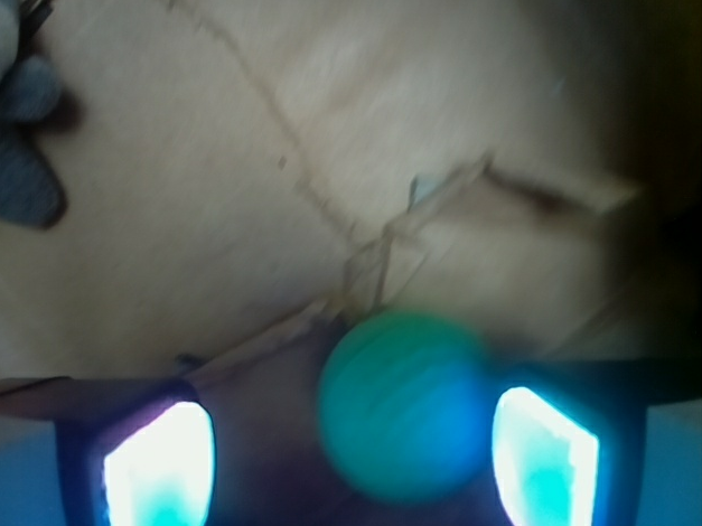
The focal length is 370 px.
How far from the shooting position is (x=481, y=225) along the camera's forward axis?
0.362 feet

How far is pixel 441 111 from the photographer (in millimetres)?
102

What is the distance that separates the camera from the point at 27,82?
7.1 centimetres

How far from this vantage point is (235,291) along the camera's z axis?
4.11 inches

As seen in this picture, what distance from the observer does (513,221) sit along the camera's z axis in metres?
0.112

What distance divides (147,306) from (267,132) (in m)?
0.059

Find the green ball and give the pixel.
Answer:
(405,404)

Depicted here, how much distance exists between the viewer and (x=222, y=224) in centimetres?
10.1

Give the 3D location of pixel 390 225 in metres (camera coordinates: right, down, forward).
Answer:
(0.011, -0.011, 0.106)

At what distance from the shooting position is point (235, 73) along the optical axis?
93 mm

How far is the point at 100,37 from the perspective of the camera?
85mm

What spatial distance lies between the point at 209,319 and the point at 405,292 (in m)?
0.058

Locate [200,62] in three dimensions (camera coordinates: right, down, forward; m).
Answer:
(-0.038, -0.051, 0.091)

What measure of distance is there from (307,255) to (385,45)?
60 mm

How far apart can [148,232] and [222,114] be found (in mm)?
38
